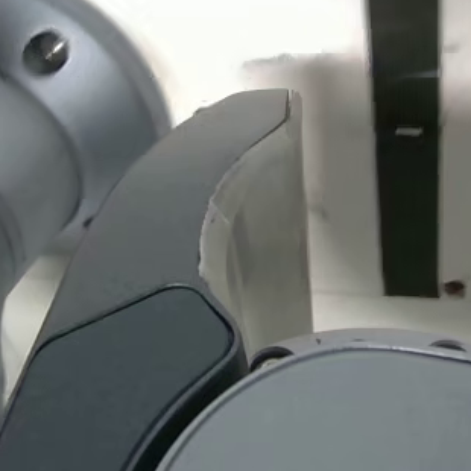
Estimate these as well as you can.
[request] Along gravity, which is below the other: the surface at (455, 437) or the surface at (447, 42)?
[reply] surface at (447, 42)
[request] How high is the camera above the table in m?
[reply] 0.156
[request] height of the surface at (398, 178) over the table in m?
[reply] 0.000
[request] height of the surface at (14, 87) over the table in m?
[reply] 0.024
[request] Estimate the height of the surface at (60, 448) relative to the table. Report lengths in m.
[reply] 0.127
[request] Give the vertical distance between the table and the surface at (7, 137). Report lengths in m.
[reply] 0.040
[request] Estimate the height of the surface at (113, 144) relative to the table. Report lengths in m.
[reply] 0.017
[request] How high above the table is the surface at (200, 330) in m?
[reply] 0.112
